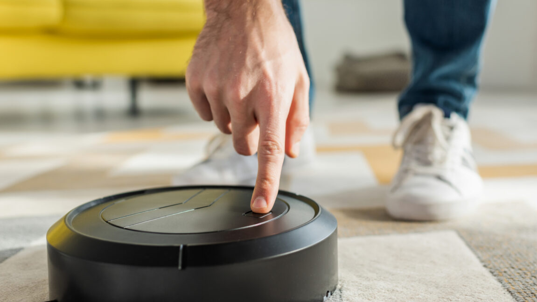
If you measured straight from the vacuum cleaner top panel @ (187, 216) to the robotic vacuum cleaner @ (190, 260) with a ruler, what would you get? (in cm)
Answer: approximately 10.6 cm
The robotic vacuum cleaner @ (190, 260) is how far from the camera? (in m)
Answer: approximately 0.814 m
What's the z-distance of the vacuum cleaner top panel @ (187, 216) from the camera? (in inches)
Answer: approximately 35.9 in
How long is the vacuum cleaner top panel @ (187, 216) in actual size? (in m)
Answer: approximately 0.297 m
